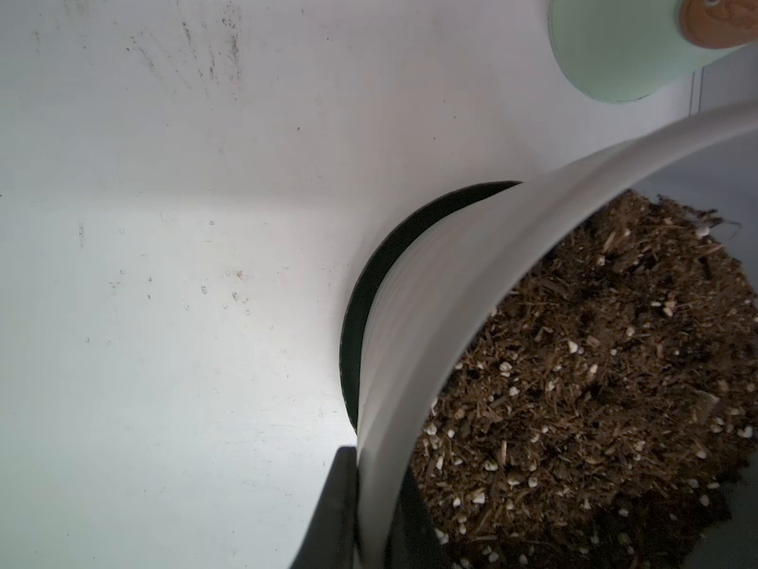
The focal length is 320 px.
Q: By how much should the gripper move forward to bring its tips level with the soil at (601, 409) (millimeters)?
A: 50 mm
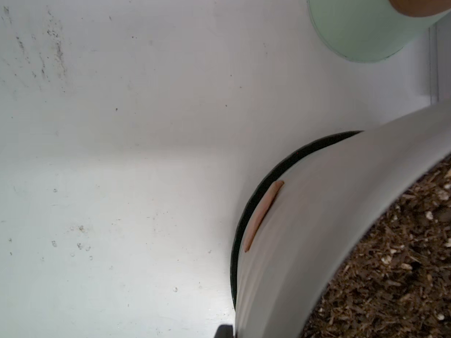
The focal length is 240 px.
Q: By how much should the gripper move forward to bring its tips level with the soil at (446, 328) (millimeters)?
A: 40 mm
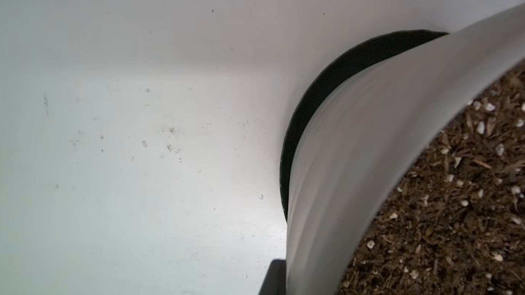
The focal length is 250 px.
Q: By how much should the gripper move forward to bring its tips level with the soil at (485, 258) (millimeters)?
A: 31 mm
